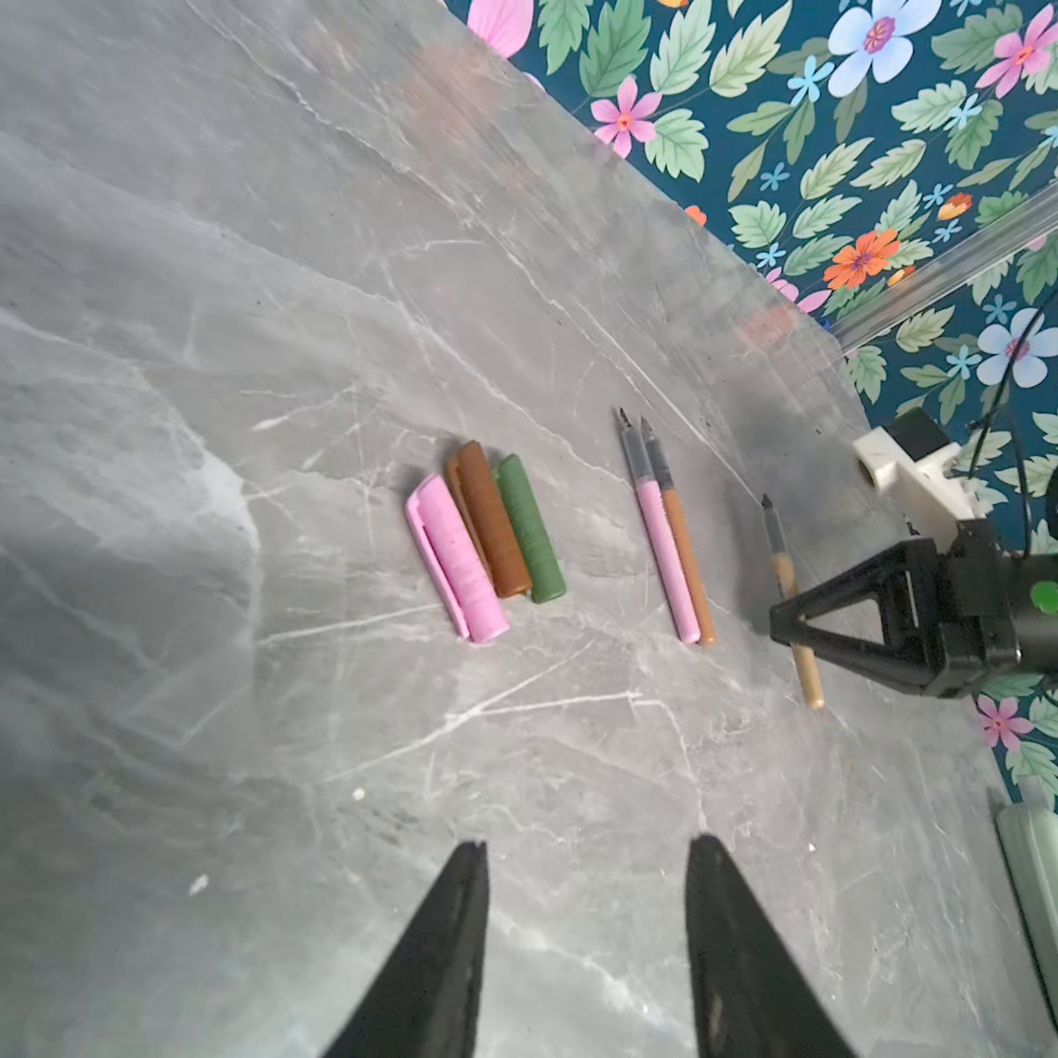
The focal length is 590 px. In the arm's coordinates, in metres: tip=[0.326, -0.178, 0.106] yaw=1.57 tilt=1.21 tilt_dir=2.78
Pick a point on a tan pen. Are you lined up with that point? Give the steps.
Tan pen: at (784, 567)
Spot straight below the gripper: (328, 916)
Error right in the picture ≈ 0.232 m
Error up in the picture ≈ 0.181 m
Picture right, in the arm's axes = (cos(yaw), sin(yaw)) = (cos(1.57), sin(1.57)) = (0.001, 1.000)
Picture up, in the arm's axes = (-sin(yaw), cos(yaw)) = (-1.000, 0.001)
Move = error right * picture right + error up * picture up = 0.232 * (0.001, 1.000) + 0.181 * (-1.000, 0.001) = (-0.181, 0.232) m
New position = tip + move = (0.326, -0.178) + (-0.181, 0.232) = (0.145, 0.054) m
Distance to move = sqrt((-0.181)^2 + 0.232^2) = 0.294 m
Lined up (within 0.02 m)? 0.294 >= 0.02, so no
